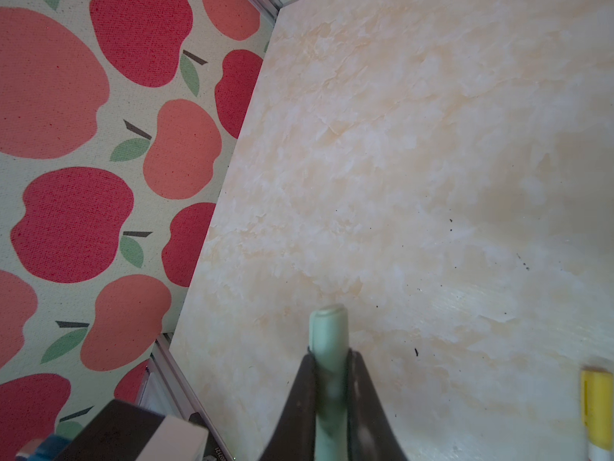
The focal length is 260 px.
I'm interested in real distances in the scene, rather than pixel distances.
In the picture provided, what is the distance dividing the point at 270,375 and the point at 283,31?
582 millimetres

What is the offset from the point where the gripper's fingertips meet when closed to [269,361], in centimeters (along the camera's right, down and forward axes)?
(-5.7, 12.1, 27.0)

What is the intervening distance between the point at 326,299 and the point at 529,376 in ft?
0.66

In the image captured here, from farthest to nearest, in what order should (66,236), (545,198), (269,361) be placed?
1. (66,236)
2. (269,361)
3. (545,198)

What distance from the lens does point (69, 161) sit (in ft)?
1.44

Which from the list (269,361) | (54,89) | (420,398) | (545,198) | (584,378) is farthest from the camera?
(54,89)

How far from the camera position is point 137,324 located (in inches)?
22.50

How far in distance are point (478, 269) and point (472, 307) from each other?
0.03 meters

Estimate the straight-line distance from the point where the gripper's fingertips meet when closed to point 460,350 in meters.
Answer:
0.18

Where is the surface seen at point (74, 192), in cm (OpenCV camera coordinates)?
(-37.5, -5.9, 45.4)

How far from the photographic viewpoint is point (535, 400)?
17.8 cm

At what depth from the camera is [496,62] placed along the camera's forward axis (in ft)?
0.77

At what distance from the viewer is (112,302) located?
1.740 ft

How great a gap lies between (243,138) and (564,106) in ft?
1.61

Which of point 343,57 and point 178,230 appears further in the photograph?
point 178,230

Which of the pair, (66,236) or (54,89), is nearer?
(54,89)

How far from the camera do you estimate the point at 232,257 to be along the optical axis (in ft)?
1.56

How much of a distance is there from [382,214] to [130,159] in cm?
46.2

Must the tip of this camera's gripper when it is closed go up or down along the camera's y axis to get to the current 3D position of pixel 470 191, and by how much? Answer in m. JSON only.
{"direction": "up", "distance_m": 0.082}

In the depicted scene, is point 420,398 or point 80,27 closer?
point 420,398

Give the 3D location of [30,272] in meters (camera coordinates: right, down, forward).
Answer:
(-0.426, 0.061, 0.447)

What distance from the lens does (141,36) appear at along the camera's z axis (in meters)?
0.46

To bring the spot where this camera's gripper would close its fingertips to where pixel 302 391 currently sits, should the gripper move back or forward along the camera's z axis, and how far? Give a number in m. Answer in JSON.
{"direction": "back", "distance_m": 0.022}

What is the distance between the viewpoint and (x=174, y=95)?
1.679ft

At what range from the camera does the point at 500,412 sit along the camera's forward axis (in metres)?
0.19

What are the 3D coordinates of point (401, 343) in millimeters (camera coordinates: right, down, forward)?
(95, 104, 249)

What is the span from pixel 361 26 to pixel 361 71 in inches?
3.03
